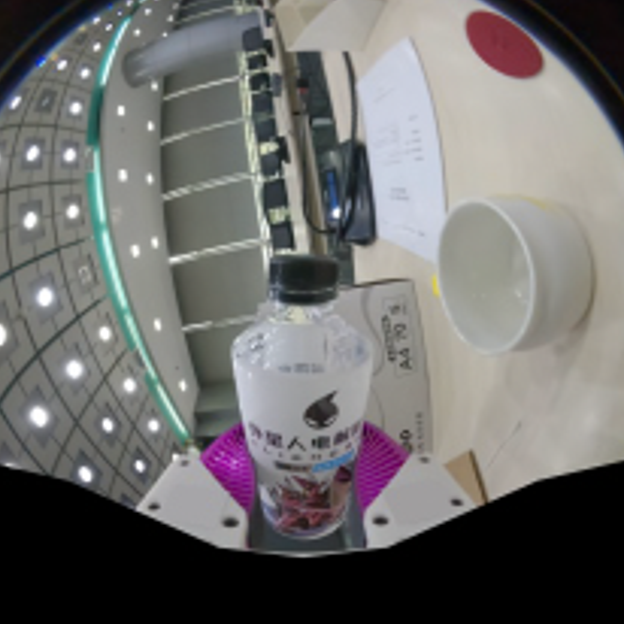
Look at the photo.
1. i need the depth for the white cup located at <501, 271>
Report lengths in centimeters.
Roughly 14.2 centimeters.
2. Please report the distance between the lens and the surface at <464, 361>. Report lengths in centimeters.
The surface at <464, 361> sits about 25.4 centimeters away.
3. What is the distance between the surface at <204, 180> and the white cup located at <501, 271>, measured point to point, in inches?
Roughly 217.4 inches.
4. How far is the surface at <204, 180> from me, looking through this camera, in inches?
About 175.9 inches.
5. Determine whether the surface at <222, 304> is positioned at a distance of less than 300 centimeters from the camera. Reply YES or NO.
NO.
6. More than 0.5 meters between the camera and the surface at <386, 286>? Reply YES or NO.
NO.
